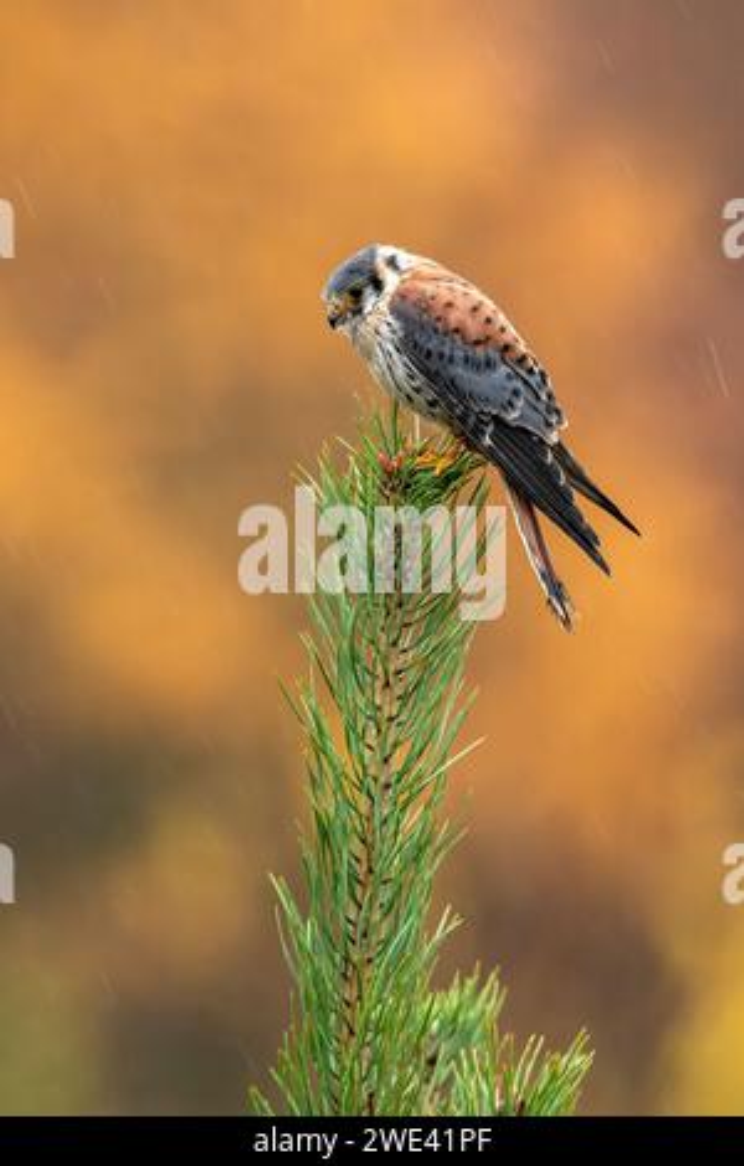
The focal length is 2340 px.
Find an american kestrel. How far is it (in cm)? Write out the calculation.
Location: (472, 388)
Edge pixels: (363, 249), (606, 571)
Span in pixels = √((606 − 363)² + (571 − 249)²) = 403 px
True span ≈ 20.0 cm
Depth = focal length × true span ÷ span in pixels = 2340 × 20.0 ÷ 403 = 116.1 cm
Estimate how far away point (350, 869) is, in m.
0.702
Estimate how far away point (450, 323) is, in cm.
116.4
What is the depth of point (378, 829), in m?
0.703
